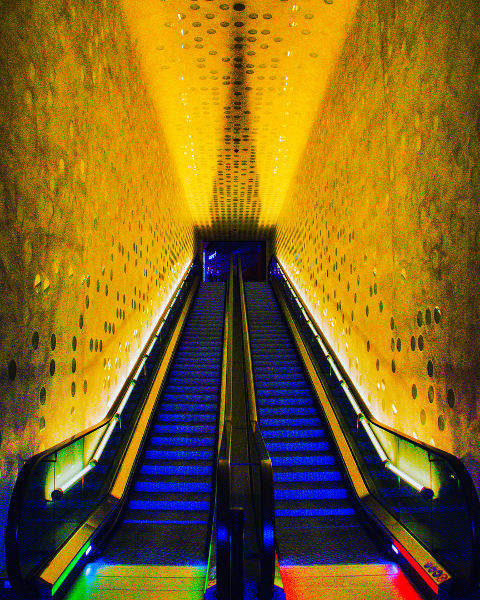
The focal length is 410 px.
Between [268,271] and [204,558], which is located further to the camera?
[268,271]

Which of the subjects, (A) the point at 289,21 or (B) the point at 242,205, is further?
(B) the point at 242,205

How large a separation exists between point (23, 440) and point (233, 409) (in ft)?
8.14

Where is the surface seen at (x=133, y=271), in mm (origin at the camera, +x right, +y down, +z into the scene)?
(-1428, -384, 5480)

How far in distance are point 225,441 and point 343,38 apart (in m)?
4.91

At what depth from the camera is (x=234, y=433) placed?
418cm

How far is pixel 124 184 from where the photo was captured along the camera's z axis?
4.95 m

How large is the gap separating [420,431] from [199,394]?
3418 mm

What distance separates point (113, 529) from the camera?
3.47m

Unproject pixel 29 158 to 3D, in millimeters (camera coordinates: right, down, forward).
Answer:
(-1330, -895, 2574)

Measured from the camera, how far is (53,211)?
9.64 feet

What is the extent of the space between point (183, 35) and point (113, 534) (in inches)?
214

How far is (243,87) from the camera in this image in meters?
6.08

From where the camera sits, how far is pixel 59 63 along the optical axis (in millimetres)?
3027

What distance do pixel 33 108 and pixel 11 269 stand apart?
108 centimetres

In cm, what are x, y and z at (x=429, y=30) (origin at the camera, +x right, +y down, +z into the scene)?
(134, -191, 289)

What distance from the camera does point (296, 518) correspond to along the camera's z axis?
3.75 metres

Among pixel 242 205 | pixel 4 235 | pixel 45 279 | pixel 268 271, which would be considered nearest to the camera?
pixel 4 235

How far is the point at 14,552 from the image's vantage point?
204cm

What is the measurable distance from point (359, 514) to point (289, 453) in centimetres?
107

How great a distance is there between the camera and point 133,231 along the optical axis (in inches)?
215

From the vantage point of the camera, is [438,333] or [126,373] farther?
[126,373]

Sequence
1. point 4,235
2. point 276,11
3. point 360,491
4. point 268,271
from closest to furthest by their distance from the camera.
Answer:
point 4,235 < point 360,491 < point 276,11 < point 268,271
